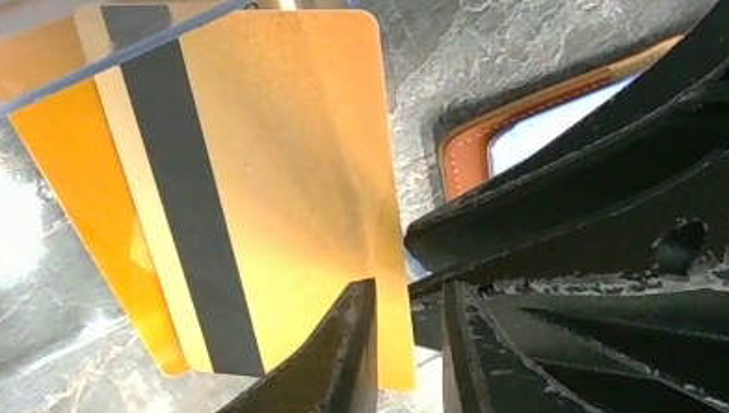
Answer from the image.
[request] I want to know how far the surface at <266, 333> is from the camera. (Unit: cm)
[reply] 17.6
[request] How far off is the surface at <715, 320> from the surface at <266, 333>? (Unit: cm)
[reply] 9.2
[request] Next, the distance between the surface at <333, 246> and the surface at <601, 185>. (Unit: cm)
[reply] 5.2
